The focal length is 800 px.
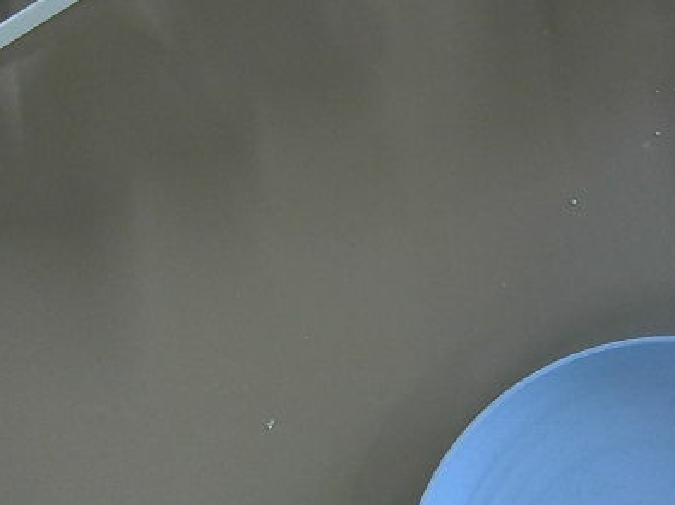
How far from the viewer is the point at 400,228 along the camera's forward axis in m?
0.37

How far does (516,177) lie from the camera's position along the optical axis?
0.36 m

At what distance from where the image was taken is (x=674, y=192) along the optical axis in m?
0.35

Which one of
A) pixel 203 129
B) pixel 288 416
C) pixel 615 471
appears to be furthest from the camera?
pixel 203 129

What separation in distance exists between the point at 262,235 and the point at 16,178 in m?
0.12

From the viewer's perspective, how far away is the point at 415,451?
35.3 cm

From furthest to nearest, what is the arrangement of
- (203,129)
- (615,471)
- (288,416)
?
(203,129)
(288,416)
(615,471)

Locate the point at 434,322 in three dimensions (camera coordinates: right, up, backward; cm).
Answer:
(4.4, -3.2, -36.0)

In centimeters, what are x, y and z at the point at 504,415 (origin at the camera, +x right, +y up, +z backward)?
(7.0, -6.8, -32.8)

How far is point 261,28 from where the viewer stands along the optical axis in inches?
15.38

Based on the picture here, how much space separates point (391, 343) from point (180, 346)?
0.10m

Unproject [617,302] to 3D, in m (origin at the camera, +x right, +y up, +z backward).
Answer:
(0.126, -0.022, -0.351)

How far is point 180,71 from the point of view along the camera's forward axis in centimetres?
39.3

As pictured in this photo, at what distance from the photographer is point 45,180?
1.292ft

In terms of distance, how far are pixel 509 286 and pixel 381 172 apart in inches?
3.13

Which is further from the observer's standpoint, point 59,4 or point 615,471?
point 59,4

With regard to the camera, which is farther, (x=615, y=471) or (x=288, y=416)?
(x=288, y=416)

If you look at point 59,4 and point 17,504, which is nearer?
point 17,504

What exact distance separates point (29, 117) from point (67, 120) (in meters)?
0.02

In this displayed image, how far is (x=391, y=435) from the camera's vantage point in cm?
35.5

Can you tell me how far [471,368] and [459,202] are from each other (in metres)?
0.08

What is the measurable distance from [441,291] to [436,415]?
0.184 ft

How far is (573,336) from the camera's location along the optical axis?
1.152 ft
